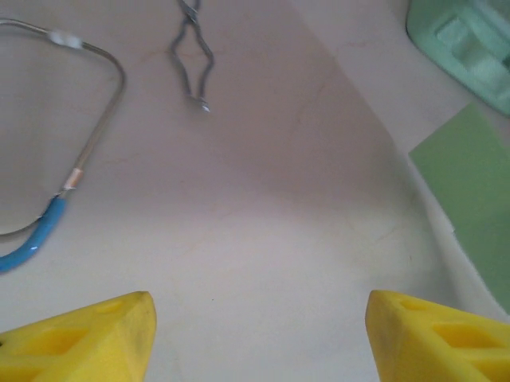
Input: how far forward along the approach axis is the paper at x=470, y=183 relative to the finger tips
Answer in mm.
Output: about 208 mm
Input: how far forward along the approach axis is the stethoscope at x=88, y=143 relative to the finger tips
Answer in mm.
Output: about 164 mm
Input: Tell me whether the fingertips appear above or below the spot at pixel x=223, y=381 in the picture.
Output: above
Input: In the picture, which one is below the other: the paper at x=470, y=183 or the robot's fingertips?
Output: the robot's fingertips
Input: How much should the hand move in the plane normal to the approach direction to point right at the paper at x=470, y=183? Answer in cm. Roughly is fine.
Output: right by 21 cm, then down by 5 cm
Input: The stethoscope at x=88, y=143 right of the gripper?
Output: no
